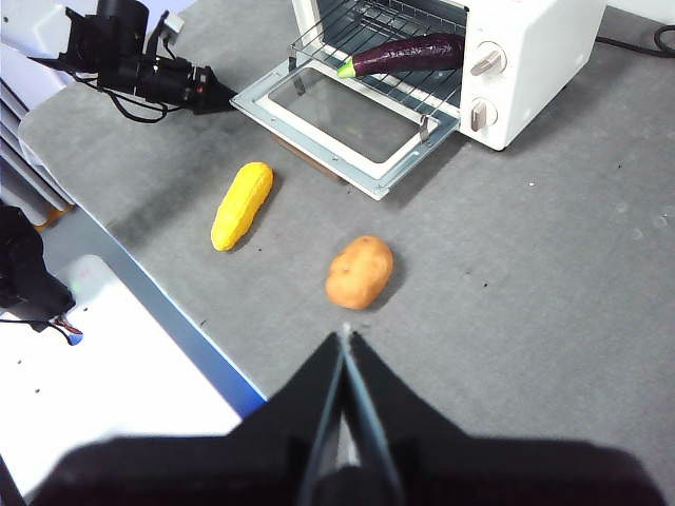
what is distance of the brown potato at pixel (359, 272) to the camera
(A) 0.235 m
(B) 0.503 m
(B) 0.503 m
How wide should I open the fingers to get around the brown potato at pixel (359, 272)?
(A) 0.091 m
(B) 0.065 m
(B) 0.065 m
